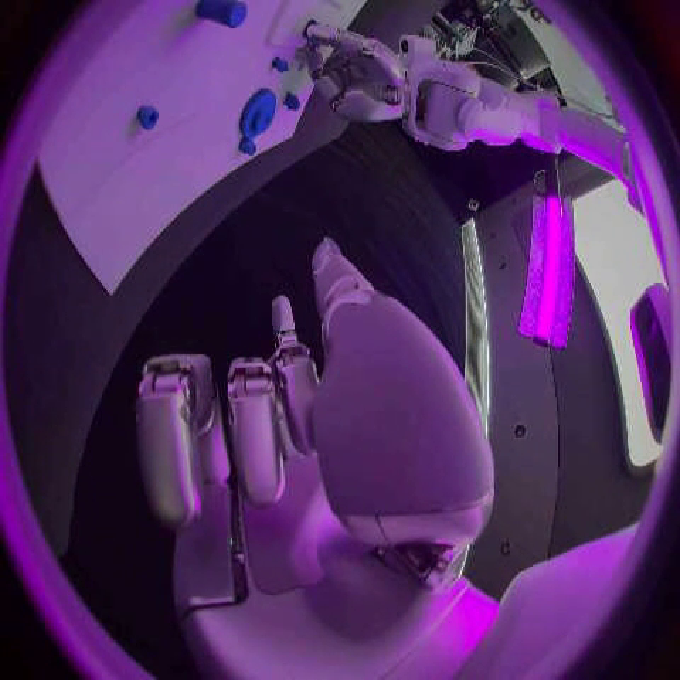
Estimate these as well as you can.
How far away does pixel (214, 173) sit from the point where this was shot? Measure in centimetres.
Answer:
About 20.5 cm
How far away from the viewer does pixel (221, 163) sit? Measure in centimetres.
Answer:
About 20.4 cm
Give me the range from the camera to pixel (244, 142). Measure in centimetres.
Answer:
About 20.4 cm
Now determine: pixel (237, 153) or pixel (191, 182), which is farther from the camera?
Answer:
Pixel (237, 153)
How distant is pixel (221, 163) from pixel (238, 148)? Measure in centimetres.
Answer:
About 3.3 cm
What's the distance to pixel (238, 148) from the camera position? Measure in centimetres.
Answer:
About 21.1 cm
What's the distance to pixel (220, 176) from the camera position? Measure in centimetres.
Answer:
About 22.0 cm
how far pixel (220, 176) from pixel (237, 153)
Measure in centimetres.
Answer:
About 3.8 cm
